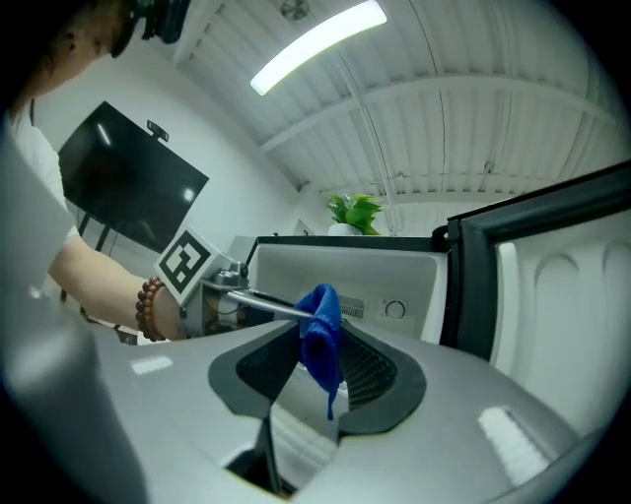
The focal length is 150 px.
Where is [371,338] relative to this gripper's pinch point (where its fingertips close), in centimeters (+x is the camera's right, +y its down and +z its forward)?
(3.8, -0.2, -3.1)

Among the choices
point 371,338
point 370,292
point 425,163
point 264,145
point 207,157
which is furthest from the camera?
point 264,145

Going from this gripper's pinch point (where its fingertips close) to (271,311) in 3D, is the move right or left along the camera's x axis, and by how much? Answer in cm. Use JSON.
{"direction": "left", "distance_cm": 3.8}

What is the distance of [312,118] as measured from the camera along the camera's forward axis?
1329mm

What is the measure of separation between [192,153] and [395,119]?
7.252ft

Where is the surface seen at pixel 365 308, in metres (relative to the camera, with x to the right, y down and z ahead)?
(0.124, 0.157, 0.365)

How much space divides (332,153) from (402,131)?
0.958m

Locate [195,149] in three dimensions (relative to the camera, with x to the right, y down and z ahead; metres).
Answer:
(-1.352, -1.109, 1.186)

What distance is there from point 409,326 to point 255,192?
215.4 centimetres

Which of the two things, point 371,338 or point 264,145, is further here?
point 264,145

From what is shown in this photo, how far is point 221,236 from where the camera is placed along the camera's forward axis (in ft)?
5.066

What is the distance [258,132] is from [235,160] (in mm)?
634

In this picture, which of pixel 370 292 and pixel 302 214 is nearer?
pixel 370 292

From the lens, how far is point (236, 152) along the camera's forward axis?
1.591 m

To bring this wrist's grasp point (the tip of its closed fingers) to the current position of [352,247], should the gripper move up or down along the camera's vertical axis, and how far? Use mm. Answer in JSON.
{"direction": "up", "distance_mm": 55}

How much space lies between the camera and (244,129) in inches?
63.68

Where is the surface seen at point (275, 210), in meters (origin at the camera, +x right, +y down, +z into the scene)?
(-0.642, -0.592, 2.181)

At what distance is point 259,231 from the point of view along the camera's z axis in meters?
1.973

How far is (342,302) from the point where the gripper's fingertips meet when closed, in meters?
0.324

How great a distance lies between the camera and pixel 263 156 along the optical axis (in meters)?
1.944

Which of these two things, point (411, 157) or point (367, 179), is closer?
point (411, 157)

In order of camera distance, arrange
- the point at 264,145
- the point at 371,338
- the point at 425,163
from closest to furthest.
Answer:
the point at 371,338, the point at 425,163, the point at 264,145

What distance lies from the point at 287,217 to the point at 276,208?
248mm

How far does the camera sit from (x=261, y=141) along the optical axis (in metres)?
1.872

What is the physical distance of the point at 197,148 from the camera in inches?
47.22

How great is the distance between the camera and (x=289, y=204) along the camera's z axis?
2411 mm

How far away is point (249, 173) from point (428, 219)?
3.001 metres
